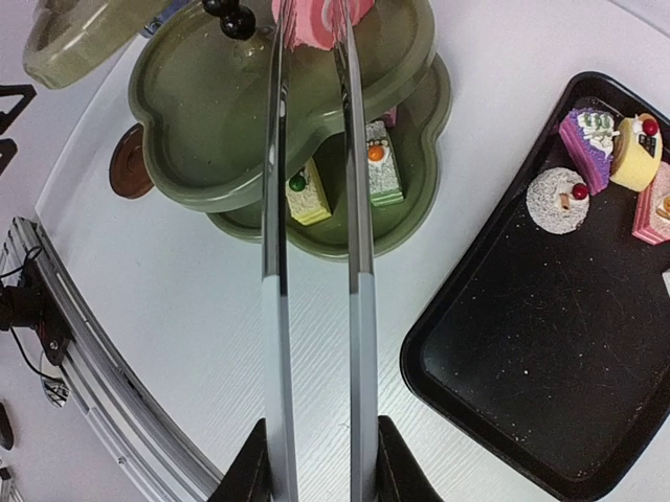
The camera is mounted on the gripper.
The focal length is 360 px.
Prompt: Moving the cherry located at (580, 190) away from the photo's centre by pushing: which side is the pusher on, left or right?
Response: Left

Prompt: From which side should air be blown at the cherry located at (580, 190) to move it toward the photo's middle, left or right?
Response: Right

